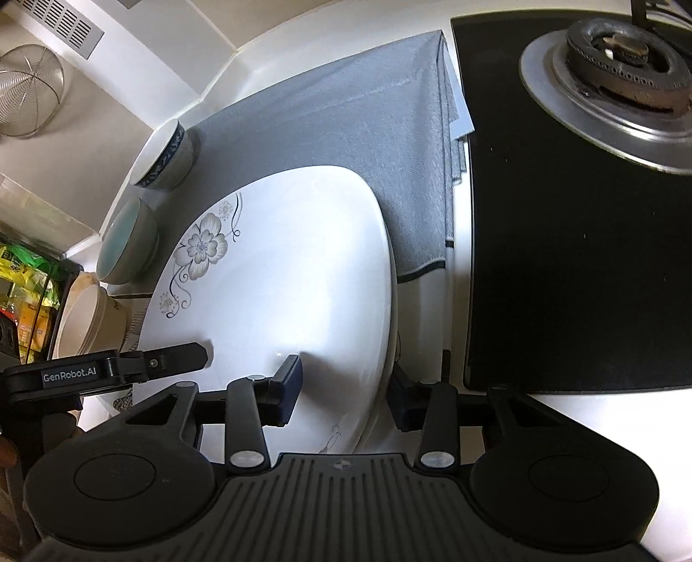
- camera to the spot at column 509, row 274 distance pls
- 6.1 inches
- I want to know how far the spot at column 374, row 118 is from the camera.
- 9.9 inches
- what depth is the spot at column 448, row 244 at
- 7.0 inches
